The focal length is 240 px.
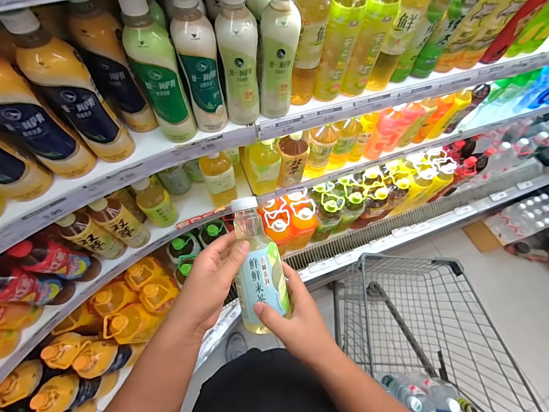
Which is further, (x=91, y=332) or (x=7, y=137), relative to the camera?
(x=91, y=332)

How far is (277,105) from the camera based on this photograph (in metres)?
0.468

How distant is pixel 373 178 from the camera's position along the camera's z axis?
0.965m

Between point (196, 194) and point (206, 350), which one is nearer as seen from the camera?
point (196, 194)

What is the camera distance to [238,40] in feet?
1.116

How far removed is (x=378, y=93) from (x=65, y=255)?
77.3 centimetres

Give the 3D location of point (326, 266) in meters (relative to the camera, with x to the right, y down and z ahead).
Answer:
(0.234, 0.271, 1.085)

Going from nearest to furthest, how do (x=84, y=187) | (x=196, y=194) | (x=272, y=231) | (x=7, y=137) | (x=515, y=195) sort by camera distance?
1. (x=7, y=137)
2. (x=84, y=187)
3. (x=196, y=194)
4. (x=272, y=231)
5. (x=515, y=195)

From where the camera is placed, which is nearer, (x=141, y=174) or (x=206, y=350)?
(x=141, y=174)

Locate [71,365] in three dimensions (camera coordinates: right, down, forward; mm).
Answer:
(-544, 427, 647)

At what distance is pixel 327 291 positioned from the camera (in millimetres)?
1434

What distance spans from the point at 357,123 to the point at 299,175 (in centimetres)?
22.0

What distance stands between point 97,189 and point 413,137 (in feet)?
3.106

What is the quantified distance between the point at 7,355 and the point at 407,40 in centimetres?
108.0

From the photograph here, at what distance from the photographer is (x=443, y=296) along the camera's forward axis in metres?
0.940

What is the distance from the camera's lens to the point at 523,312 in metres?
1.302

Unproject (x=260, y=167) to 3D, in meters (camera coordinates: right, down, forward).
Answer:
(-0.038, -0.104, 0.642)

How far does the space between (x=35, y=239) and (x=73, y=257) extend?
0.078 m

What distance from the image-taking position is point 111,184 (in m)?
0.437

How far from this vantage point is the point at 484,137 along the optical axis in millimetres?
1069

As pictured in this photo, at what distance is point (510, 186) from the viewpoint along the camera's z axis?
4.467 ft

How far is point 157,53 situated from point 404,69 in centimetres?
51.4

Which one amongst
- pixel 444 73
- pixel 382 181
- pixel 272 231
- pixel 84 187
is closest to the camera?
pixel 84 187
